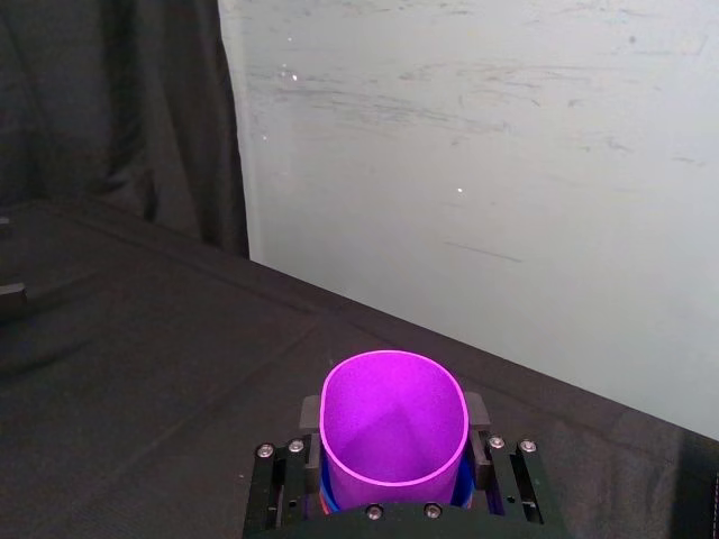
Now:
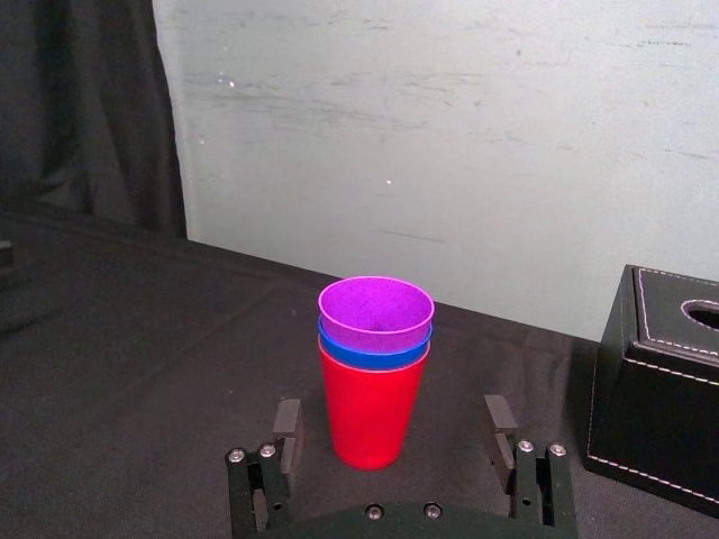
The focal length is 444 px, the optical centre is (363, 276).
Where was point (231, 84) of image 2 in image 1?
[295, 77]
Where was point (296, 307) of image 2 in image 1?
[335, 355]
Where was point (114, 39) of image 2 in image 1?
[177, 34]
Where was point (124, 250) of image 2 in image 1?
[168, 267]
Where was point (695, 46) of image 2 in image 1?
out of view
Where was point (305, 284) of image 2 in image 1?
[350, 323]
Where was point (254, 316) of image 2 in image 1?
[287, 365]
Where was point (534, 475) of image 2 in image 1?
on the gripper
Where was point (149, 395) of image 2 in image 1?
[154, 472]
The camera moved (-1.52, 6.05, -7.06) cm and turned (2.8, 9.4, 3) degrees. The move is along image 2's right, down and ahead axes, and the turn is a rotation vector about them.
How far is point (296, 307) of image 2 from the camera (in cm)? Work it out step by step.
Match in image 1: (335, 355)
Lens distortion: small
Without the rotation = (335, 355) rotated by (-2.8, -9.4, -3) degrees = (265, 383)
Shift in y = 383 - 307 = 76 px
Pixels from centre = 383 - 276 = 107 px
Depth = (focal length · move down - pixels from centre · move ahead) / shift = (444 · 6.05 - 107 · (-7.06)) / 76 = (2686.2 - (-755.42)) / 76 = 3441.62 / 76 = 45.3 cm
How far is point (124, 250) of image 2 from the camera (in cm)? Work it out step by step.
Match in image 1: (168, 267)
Lens distortion: small
Without the rotation = (168, 267) rotated by (-2.8, -9.4, -3) degrees = (74, 302)
Shift in y = 302 - 250 = 52 px
Pixels from centre = 302 - 276 = 26 px
Depth = (focal length · move down - pixels from centre · move ahead) / shift = (444 · 6.05 - 26 · (-7.06)) / 52 = (2686.2 - (-183.56)) / 52 = 2869.76 / 52 = 55.2 cm
